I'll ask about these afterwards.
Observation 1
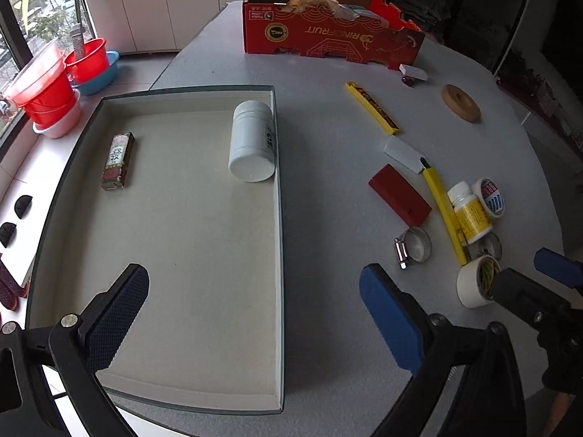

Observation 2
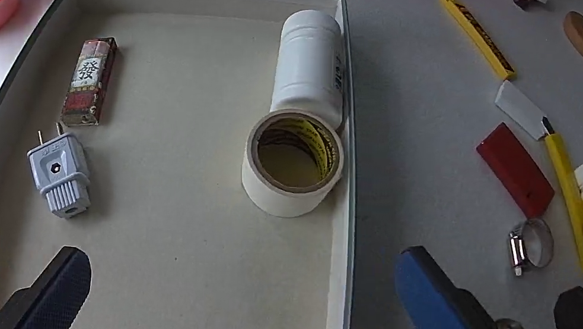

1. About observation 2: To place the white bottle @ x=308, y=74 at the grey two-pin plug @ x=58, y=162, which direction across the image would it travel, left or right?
left
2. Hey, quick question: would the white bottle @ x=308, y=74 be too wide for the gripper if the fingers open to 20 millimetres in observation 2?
yep
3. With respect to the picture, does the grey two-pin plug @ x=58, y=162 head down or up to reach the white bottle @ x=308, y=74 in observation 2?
up
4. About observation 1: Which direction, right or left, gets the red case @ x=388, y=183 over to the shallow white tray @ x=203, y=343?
left
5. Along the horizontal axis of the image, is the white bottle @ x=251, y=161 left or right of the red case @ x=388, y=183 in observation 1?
left
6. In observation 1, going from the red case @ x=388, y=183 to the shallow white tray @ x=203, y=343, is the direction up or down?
down
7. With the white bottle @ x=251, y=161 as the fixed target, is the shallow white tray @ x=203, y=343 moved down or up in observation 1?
up
